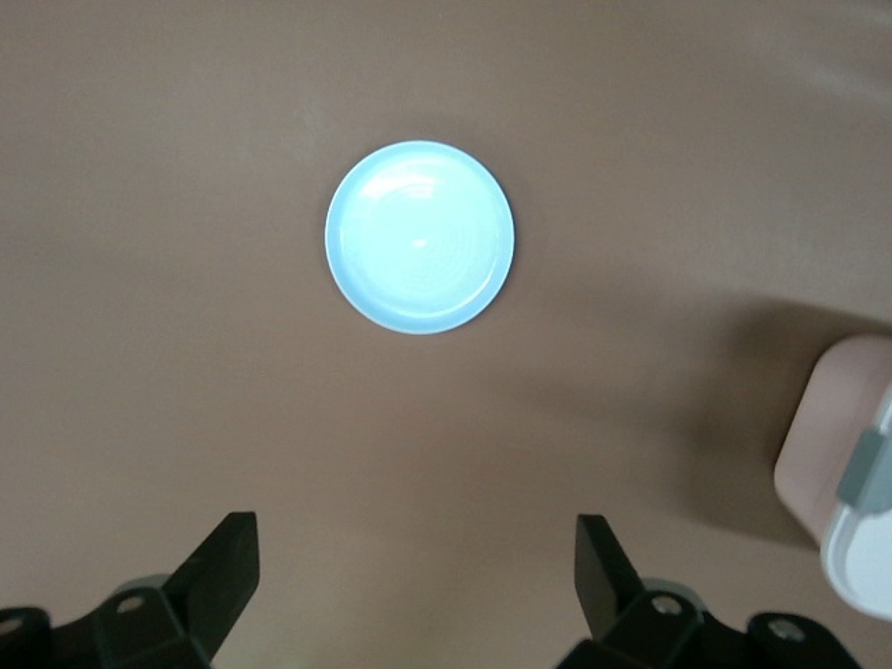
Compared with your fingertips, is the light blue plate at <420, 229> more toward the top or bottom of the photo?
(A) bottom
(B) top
B
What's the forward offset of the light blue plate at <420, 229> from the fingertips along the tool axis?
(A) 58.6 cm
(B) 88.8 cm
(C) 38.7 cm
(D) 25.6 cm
C
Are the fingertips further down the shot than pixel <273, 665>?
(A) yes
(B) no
B
